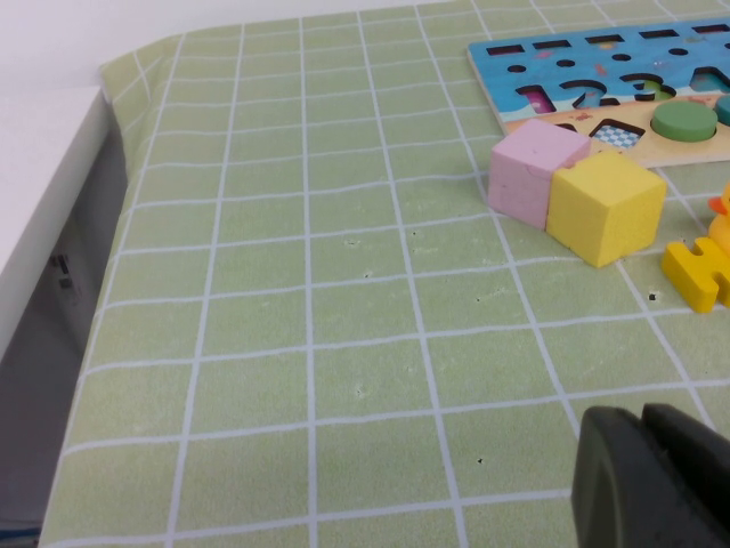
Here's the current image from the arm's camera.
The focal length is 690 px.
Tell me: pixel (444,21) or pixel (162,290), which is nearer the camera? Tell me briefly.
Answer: Weighing pixel (444,21) against pixel (162,290) for camera distance, the nearer is pixel (162,290).
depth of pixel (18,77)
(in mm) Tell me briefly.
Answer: The z-distance from the camera to pixel (18,77) is 608 mm.
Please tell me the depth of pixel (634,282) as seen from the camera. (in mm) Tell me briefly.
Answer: From where the picture was taken, pixel (634,282) is about 338 mm away.
